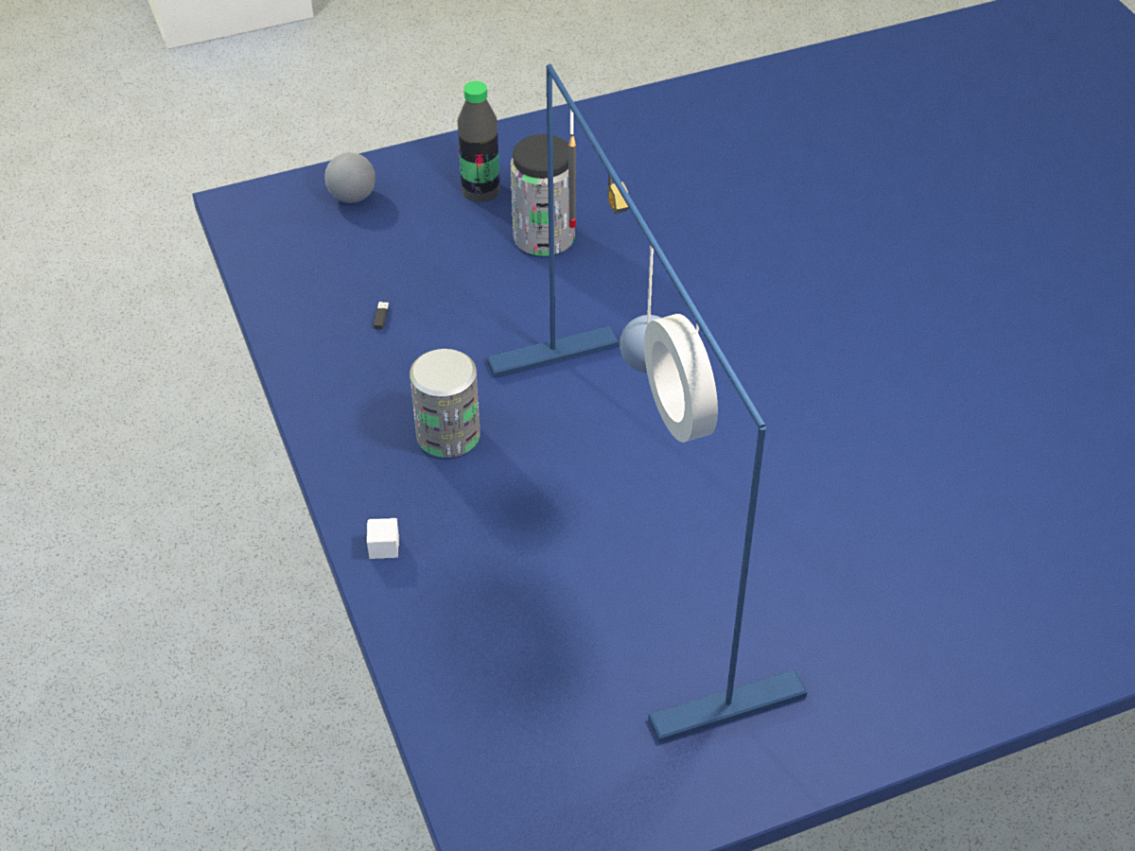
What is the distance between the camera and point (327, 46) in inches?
153.02

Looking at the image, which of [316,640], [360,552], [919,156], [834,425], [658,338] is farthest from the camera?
[316,640]

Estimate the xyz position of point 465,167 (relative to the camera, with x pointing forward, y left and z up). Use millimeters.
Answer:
(2160, 134, 339)

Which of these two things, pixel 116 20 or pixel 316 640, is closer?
pixel 316 640

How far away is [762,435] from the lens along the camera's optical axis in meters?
1.348

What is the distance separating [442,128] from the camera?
3.671 m

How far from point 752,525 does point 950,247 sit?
83.5 cm

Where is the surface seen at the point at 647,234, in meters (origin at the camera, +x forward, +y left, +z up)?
(1.506, -0.073, 0.176)

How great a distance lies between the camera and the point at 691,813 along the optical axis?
5.161ft

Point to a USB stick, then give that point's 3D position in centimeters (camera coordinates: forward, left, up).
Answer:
[380, 316], at (203.2, 23.1, 13.5)

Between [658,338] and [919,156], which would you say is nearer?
[658,338]

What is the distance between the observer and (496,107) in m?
3.723

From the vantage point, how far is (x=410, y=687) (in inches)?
65.81

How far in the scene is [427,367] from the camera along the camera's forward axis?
1.829 meters

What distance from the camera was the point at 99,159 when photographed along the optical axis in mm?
3599

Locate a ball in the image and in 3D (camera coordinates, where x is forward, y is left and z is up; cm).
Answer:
(350, 178), at (214.5, 28.4, 32.4)

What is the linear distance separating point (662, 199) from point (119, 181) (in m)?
1.753

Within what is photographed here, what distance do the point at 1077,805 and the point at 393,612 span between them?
4.255 ft

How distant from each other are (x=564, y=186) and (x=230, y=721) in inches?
43.35
